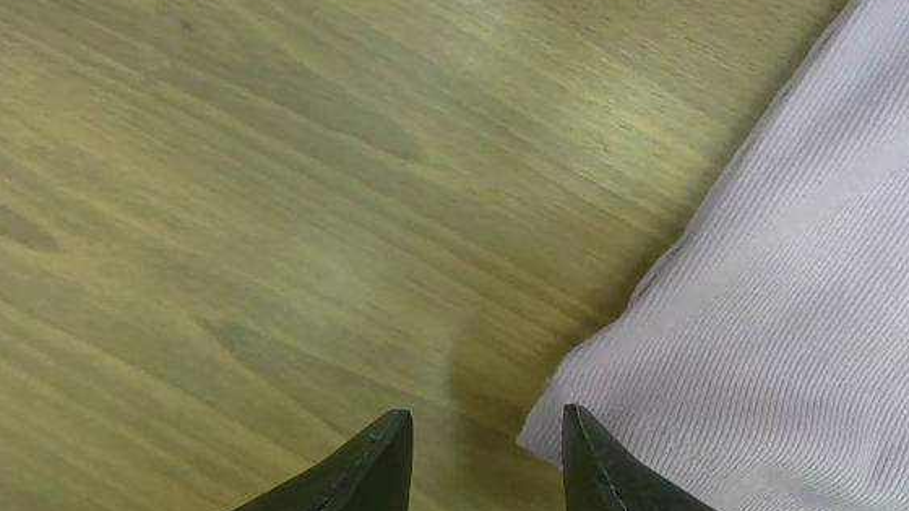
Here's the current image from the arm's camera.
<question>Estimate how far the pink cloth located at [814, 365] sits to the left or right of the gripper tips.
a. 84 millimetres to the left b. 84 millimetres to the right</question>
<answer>b.</answer>
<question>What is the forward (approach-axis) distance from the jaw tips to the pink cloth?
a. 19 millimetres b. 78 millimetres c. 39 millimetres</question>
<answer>a.</answer>
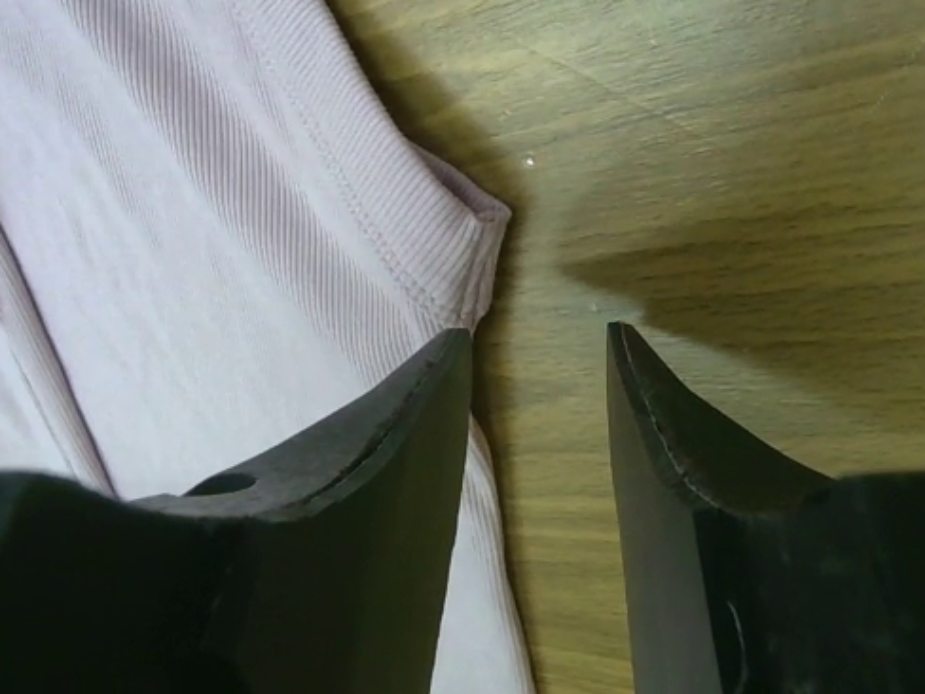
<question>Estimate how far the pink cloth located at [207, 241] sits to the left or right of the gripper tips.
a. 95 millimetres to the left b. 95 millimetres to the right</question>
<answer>a.</answer>
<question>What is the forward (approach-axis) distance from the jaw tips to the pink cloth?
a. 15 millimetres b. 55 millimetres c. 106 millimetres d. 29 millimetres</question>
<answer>b.</answer>
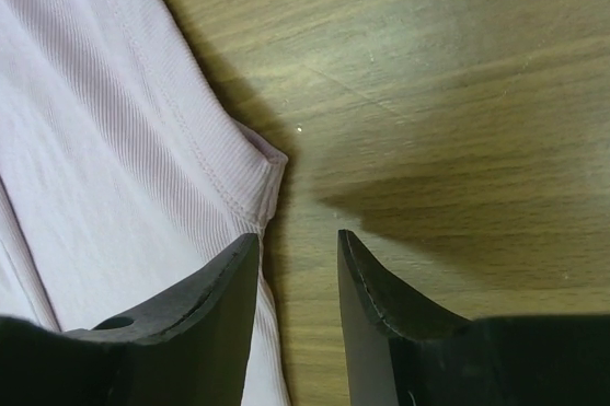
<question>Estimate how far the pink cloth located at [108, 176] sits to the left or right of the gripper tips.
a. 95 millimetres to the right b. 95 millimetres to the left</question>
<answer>b.</answer>
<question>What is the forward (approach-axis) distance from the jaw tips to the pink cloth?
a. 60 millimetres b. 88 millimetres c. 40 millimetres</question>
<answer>a.</answer>
